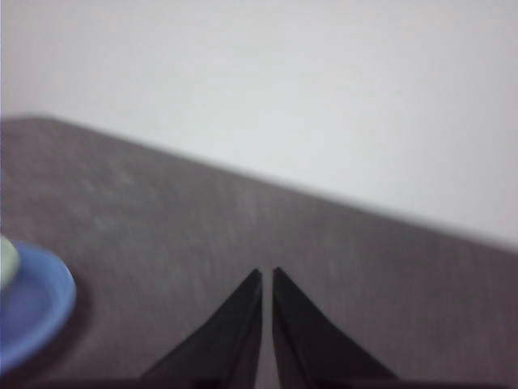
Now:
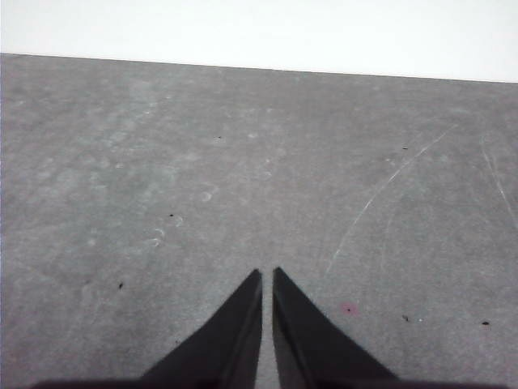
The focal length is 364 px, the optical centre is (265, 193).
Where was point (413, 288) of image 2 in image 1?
out of view
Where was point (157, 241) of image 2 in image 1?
hidden
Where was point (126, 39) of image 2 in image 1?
[245, 157]
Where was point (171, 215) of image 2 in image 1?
hidden
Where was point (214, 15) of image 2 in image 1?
[321, 155]
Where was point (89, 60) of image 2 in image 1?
[210, 165]
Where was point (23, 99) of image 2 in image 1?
[155, 191]
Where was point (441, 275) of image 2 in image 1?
out of view
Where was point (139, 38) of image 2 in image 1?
[255, 158]
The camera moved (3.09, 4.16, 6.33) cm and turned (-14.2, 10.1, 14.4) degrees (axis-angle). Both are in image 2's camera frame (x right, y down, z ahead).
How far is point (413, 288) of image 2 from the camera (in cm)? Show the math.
Same point in image 1: out of view, so can't triangulate
Depth: about 26.4 cm
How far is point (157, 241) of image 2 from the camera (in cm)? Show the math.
Same point in image 1: hidden, so can't triangulate
Depth: about 29.5 cm
